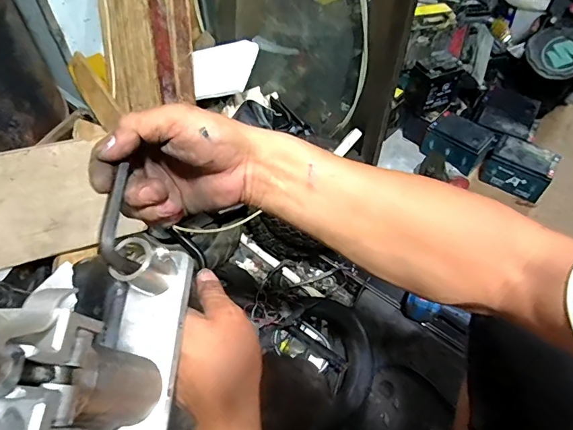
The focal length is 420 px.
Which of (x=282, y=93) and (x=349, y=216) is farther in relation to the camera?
(x=282, y=93)

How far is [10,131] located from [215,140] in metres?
0.74

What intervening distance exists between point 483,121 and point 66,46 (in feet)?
3.62

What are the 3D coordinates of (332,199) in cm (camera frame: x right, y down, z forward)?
(3.8, -1.3, 35.1)

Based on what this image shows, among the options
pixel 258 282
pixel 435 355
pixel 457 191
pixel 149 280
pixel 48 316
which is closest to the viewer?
pixel 48 316

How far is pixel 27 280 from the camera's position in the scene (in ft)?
3.14

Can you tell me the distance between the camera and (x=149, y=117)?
0.31m

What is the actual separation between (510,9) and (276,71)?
1043mm

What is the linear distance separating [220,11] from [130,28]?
45.2cm

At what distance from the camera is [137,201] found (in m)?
0.32

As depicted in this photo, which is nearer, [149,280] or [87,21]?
[149,280]

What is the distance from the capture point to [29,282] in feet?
3.15

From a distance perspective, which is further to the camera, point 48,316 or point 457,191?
point 457,191

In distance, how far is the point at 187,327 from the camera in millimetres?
331

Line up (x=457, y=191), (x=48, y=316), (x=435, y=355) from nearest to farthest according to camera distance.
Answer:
(x=48, y=316) < (x=457, y=191) < (x=435, y=355)

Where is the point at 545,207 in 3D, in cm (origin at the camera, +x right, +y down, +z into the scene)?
(66.4, -2.0, 107.1)

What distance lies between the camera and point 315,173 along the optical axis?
35.4 cm

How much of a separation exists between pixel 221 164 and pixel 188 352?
0.485ft

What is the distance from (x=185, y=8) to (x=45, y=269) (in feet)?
2.17

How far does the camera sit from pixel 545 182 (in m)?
1.03

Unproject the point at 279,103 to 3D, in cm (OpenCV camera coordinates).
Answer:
(-1.6, -26.8, 100.7)

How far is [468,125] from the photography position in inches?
44.21

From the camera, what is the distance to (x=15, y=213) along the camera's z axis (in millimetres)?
851
